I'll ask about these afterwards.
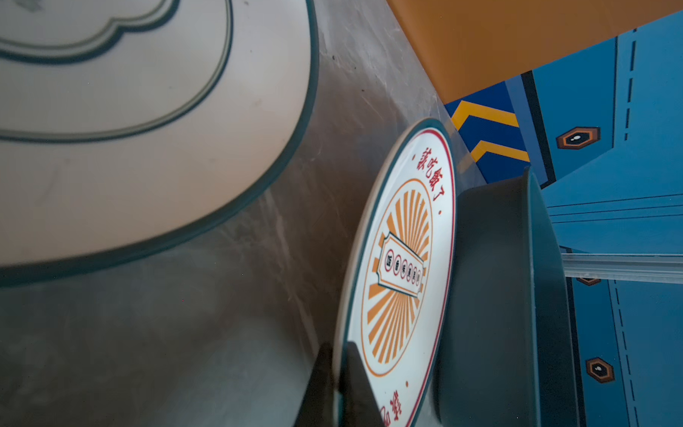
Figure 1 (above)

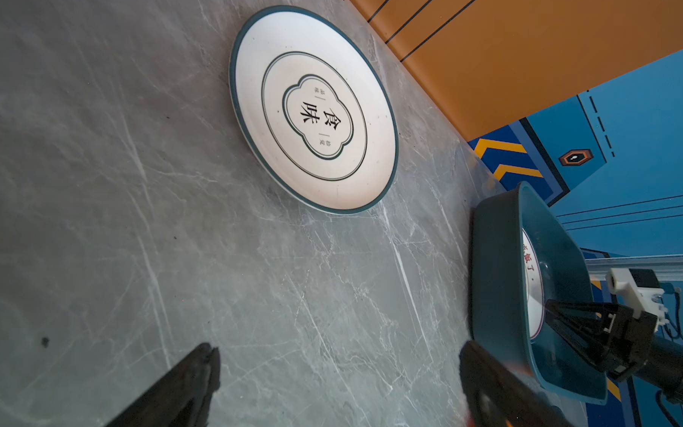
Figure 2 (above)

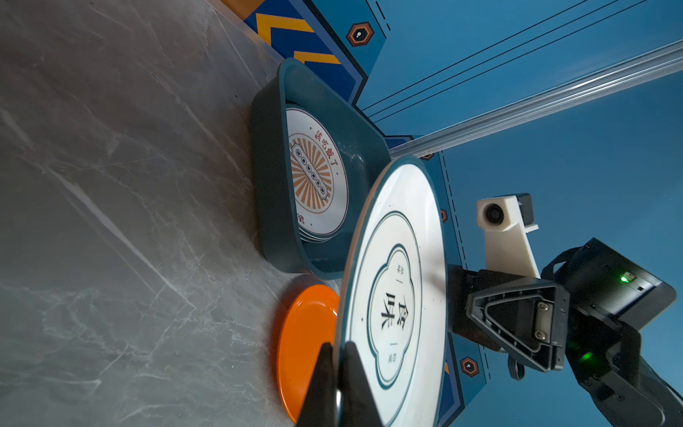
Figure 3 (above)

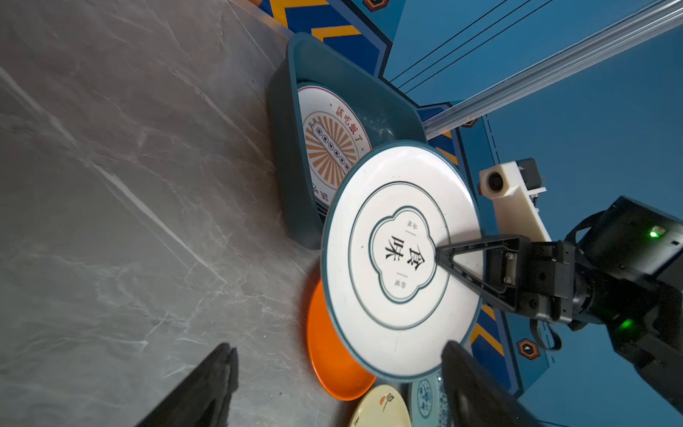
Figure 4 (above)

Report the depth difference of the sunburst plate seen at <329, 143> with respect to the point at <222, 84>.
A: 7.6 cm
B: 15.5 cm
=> A
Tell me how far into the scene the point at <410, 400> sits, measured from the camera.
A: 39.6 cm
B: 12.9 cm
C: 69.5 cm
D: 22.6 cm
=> A
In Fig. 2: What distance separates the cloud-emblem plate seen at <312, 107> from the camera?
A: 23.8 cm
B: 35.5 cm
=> A
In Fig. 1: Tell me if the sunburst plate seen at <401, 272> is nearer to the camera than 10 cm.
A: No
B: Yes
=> A
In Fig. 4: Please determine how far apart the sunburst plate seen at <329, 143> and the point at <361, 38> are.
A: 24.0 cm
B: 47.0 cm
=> A
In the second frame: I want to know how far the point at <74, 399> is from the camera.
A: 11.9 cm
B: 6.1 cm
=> A
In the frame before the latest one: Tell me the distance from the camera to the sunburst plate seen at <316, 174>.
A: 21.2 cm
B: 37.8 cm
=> B
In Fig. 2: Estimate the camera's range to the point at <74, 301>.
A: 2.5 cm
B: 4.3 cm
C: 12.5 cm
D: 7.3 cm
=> C
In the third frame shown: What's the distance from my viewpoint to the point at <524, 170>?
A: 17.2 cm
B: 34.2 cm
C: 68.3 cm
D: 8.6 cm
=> C
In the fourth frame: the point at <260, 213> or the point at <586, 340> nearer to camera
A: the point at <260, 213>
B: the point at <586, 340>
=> A
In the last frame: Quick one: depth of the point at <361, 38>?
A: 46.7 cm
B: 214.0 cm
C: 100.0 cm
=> A
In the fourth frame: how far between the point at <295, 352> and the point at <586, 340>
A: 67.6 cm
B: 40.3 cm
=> A
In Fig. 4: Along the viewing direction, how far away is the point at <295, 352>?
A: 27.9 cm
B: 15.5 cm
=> A
